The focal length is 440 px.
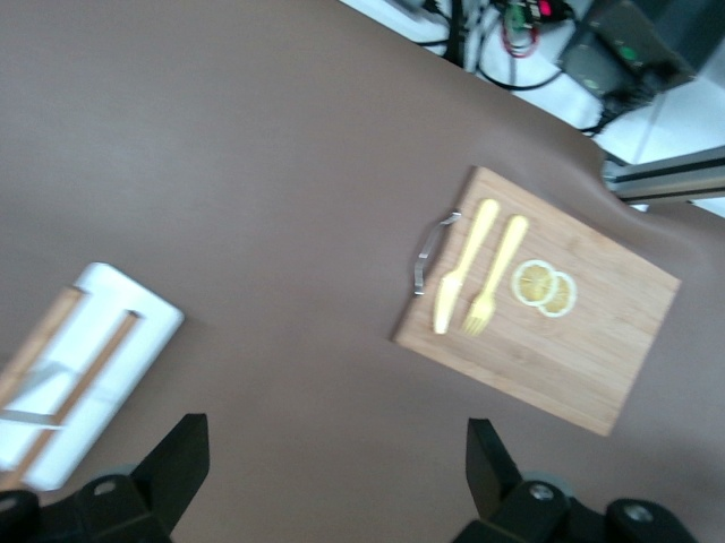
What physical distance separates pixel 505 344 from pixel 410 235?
0.607ft

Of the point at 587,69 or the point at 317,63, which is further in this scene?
the point at 587,69

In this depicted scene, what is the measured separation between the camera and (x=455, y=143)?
0.538 metres

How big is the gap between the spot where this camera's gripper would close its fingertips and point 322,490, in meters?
0.424

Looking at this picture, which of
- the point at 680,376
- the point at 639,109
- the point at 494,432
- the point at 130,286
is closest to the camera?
the point at 494,432

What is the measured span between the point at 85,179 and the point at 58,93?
0.296 feet

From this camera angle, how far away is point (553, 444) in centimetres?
59.2

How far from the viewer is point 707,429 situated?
639 millimetres

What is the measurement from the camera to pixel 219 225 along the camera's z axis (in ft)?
1.611

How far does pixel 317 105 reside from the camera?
503mm

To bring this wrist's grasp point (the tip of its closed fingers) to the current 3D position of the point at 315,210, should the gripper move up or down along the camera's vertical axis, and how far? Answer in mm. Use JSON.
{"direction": "up", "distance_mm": 138}

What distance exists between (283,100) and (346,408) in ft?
1.213

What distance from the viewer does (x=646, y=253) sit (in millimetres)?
595

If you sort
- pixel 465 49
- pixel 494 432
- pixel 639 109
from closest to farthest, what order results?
pixel 494 432 < pixel 465 49 < pixel 639 109

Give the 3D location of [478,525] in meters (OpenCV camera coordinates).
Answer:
(0.023, 0.051, 0.089)

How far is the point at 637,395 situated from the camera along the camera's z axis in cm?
61.2

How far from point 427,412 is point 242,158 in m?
0.378

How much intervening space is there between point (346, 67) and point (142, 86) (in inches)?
8.80

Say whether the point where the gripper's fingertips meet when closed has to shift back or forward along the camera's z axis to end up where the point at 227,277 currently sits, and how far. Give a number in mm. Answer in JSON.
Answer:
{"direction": "forward", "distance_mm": 332}

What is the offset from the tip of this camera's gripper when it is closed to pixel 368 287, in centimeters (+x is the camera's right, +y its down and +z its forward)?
(1.4, -4.8, 36.5)

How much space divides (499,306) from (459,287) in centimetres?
6.0

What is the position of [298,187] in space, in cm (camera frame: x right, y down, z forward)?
(-7.8, -10.3, 50.5)

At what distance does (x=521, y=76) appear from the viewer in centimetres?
54.7

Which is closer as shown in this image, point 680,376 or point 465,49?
point 465,49

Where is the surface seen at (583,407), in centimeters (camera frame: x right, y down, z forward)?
(29.6, 17.9, 59.2)

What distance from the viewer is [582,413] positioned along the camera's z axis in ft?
1.945

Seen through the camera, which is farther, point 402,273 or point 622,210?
point 622,210
